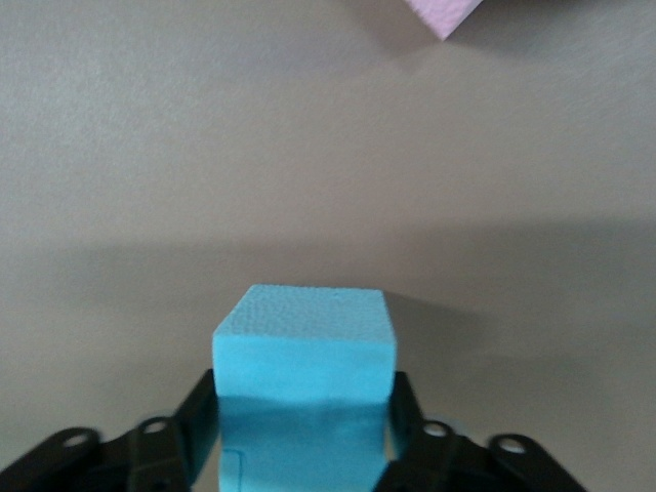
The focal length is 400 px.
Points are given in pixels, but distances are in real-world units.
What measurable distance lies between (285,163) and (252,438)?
10.7 cm

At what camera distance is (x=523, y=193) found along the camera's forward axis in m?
0.165

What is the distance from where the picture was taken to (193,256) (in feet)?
0.592

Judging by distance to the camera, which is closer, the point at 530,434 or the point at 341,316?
the point at 341,316

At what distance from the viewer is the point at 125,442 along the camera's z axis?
11.2 centimetres

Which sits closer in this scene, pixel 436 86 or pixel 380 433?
pixel 380 433

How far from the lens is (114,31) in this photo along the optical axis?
163 millimetres

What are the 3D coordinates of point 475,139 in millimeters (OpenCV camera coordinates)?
(59, -45, 163)

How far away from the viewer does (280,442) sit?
130 mm

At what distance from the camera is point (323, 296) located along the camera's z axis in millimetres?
166

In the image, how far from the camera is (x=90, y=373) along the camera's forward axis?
19.5 cm

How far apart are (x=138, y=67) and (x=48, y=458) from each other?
0.479 ft

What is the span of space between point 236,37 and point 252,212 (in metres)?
0.072

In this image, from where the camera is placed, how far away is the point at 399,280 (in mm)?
176

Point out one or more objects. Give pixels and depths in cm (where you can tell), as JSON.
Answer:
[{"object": "pink block", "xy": [446, 12]}, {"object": "light blue block", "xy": [304, 328], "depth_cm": 13.1}]

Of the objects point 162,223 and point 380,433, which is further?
point 162,223

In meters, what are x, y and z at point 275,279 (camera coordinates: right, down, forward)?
(-0.025, 0.013, 0.180)

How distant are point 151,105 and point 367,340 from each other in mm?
134
